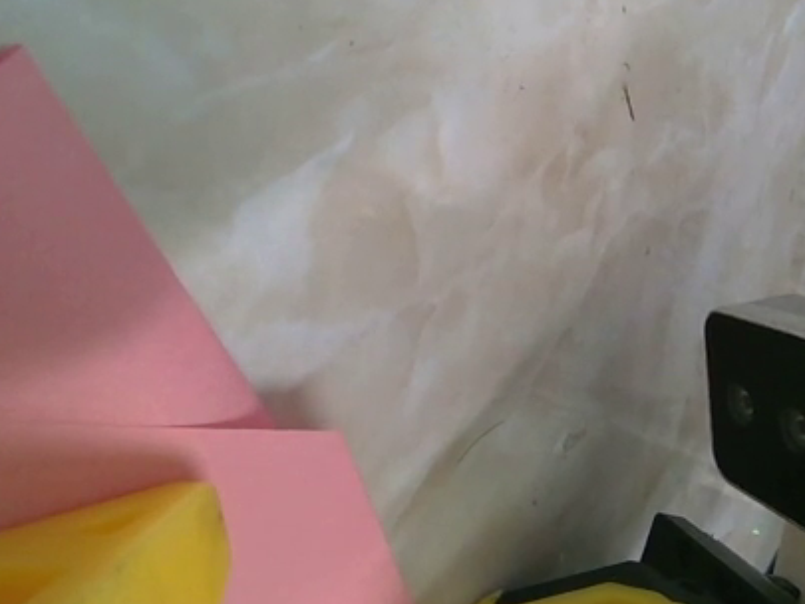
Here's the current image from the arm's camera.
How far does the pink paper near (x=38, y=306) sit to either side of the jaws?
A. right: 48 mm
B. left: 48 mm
B

